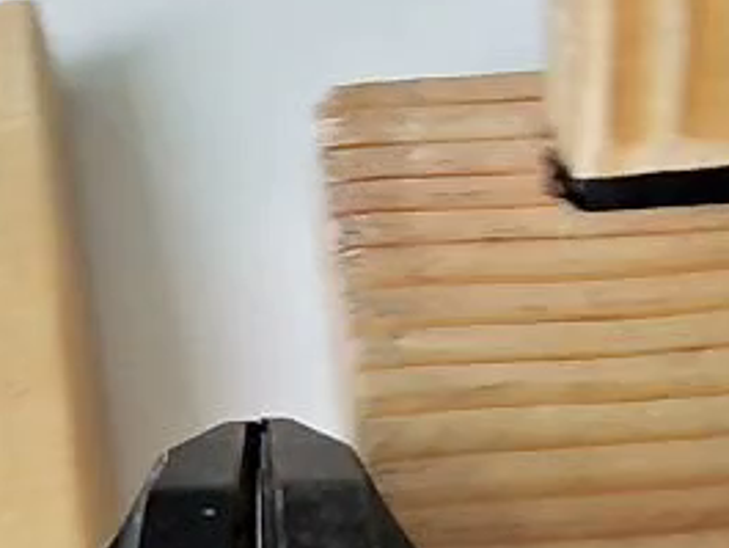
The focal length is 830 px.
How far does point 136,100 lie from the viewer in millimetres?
172

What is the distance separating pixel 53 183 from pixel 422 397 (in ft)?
0.239

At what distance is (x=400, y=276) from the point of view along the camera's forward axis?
11.9 cm

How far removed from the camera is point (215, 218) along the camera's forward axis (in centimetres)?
14.9

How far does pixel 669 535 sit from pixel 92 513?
64 mm

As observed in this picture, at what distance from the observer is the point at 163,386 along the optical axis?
0.124m

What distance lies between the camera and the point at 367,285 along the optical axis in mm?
118

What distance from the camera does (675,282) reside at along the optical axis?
0.368 ft

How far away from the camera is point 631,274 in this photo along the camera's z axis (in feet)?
0.371

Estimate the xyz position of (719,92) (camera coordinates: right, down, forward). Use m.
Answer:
(0.046, -0.023, 0.125)

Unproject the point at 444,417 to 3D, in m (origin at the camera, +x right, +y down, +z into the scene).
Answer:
(0.009, 0.017, 0.098)

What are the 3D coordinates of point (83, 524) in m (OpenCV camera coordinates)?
(-0.033, 0.029, 0.092)

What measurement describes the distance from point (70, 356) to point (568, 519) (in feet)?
0.218

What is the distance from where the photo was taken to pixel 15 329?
0.358ft

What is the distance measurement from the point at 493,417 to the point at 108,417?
0.057m

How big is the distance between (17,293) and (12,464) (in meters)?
0.028

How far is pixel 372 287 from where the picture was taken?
118 millimetres
